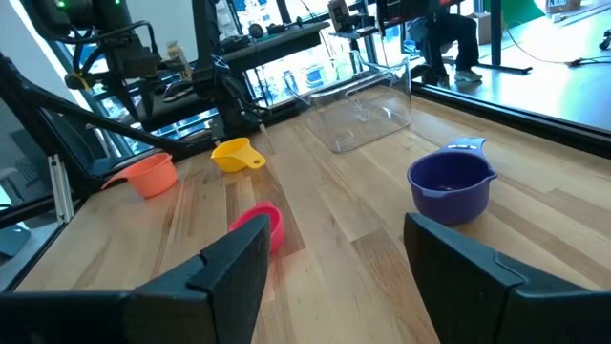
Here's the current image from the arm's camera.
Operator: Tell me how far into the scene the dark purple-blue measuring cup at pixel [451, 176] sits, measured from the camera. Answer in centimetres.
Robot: 33.4
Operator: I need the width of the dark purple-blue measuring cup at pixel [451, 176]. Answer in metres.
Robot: 0.074
